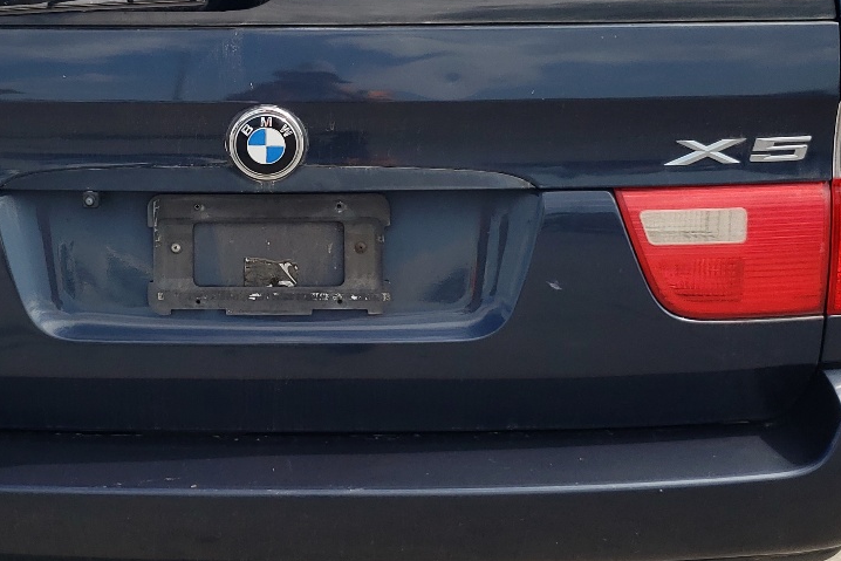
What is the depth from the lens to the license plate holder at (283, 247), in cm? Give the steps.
Edges: (152, 254), (383, 254)
Physical span across the line of sight ~ 28.9 cm
Span in pixels = 383 - 152 = 231 px
Focal length ~ 1410 px
Depth = focal length * physical span / span in pixels = 1410 * 28.9 / 231 = 176.4 cm
